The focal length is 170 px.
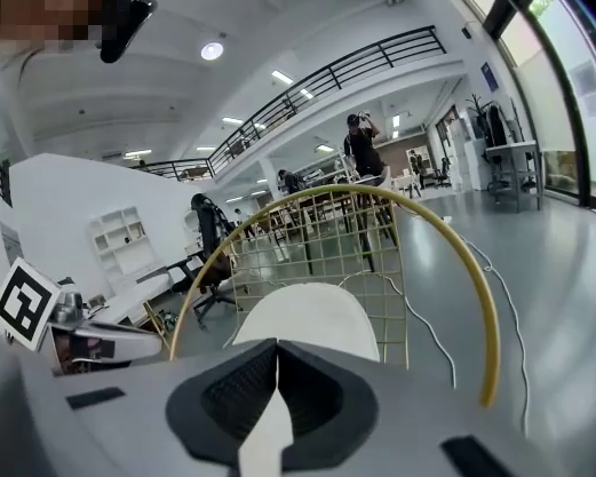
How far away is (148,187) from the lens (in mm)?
2622

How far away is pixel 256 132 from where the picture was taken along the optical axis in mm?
4446

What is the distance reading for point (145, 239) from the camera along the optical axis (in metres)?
2.46

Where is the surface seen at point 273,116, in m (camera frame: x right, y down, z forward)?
(-0.560, -3.213, 4.039)

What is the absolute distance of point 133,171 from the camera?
7.746 ft

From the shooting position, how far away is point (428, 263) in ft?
3.74

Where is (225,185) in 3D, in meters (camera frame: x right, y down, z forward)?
(-2.467, -1.876, 5.621)

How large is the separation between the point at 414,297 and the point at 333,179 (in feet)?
12.44

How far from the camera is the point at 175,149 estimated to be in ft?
19.66

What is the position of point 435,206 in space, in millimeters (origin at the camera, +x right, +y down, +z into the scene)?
(2256, -566, 2481)

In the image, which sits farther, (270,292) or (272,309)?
(270,292)

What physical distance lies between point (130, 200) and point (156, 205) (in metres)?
0.50

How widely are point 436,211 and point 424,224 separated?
26.05 inches

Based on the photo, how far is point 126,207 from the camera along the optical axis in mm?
2204

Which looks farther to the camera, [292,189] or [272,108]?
[272,108]

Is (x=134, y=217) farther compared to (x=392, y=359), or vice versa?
(x=134, y=217)

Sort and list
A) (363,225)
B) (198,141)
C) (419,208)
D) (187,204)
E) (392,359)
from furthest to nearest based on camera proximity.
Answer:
(198,141)
(187,204)
(363,225)
(392,359)
(419,208)

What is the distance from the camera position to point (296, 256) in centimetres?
241.3

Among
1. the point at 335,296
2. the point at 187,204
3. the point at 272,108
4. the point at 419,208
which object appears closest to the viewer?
the point at 419,208

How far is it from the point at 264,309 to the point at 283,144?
4.55 m

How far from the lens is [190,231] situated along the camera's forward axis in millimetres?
3333

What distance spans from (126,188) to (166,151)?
5143mm

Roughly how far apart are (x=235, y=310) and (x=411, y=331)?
4.563ft
